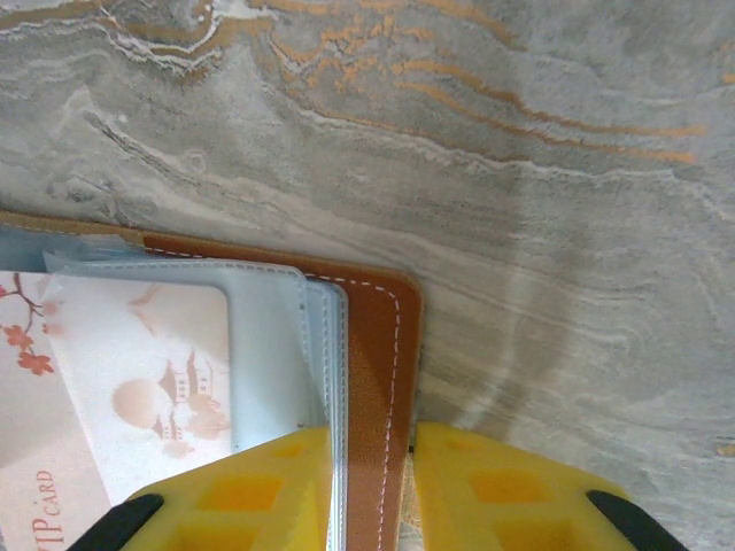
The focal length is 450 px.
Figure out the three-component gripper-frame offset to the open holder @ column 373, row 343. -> 0 millimeters left; 25 millimeters up; 1 millimeter forward
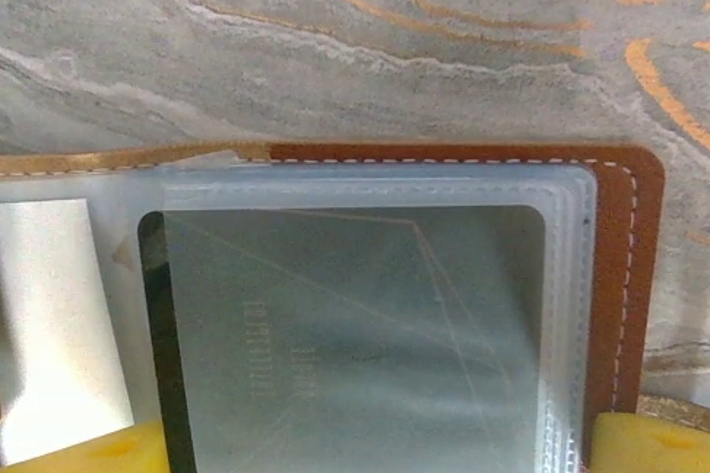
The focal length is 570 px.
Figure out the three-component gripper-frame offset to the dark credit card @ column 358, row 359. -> 6 millimeters left; 16 millimeters up; 1 millimeter forward
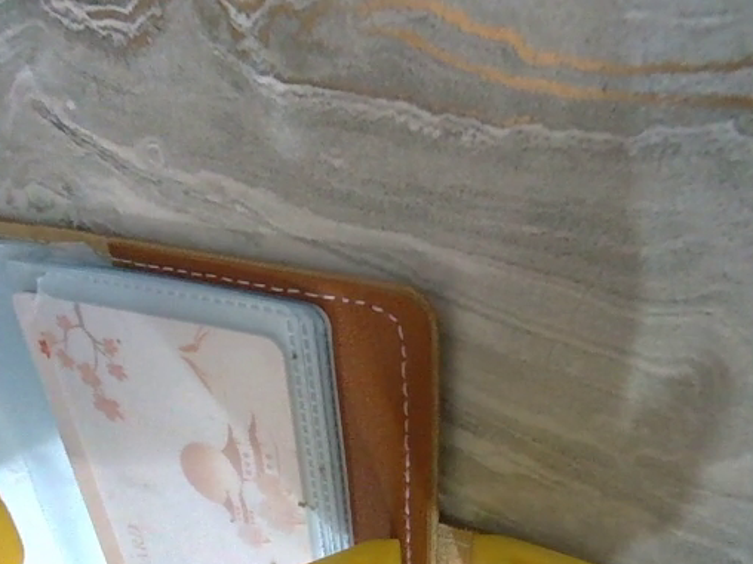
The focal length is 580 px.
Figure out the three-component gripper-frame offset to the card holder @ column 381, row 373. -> 8 millimeters left; 33 millimeters up; 3 millimeters forward
